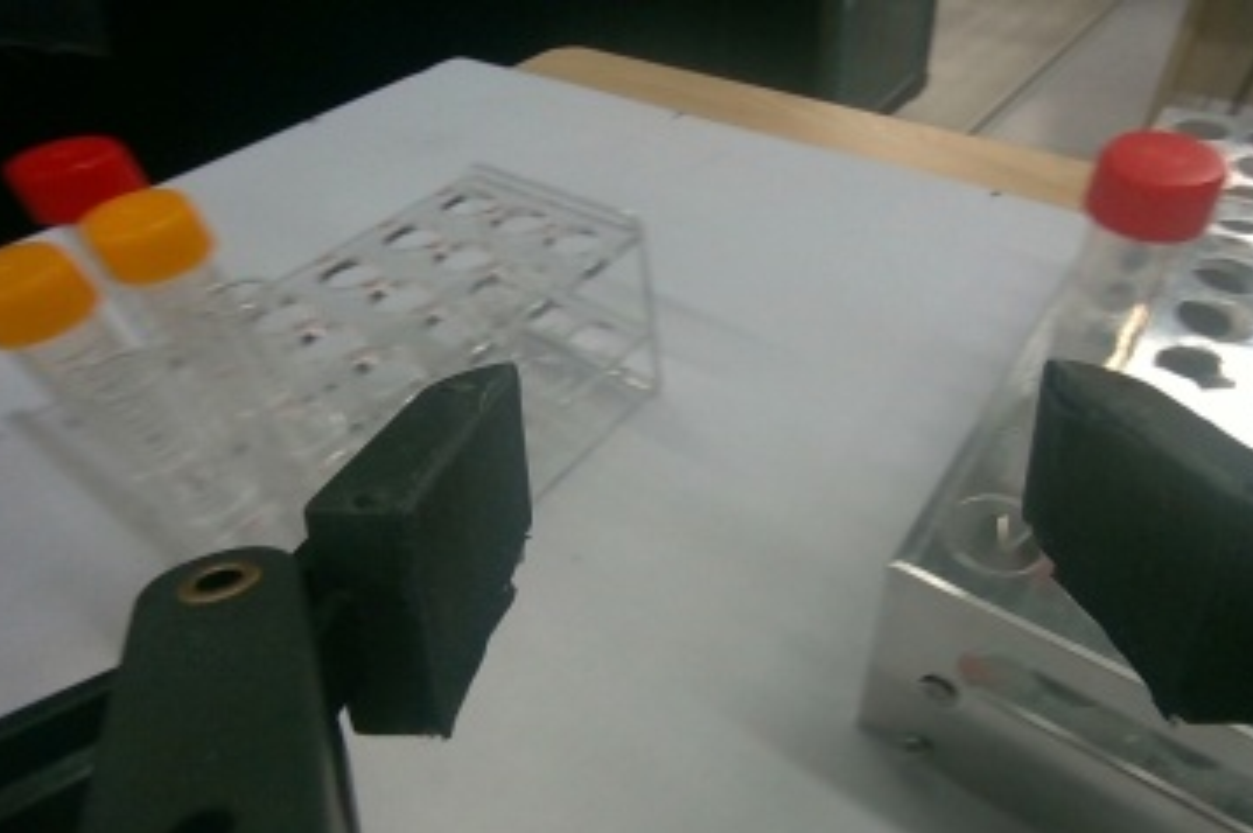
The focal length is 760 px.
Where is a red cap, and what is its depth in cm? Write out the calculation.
Location: (1153, 187)
Edges: (1096, 165), (1212, 204)
Span in the image = sqrt((1212 - 1096)^2 + (204 - 165)^2) = 122 px
True span ≈ 2.0 cm
Distance from the camera = focal length * true span / span in the image = 760 * 2.0 / 122 = 12.5 cm
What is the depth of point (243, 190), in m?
0.416
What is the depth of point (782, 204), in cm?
38.7
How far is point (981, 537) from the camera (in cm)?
15.0
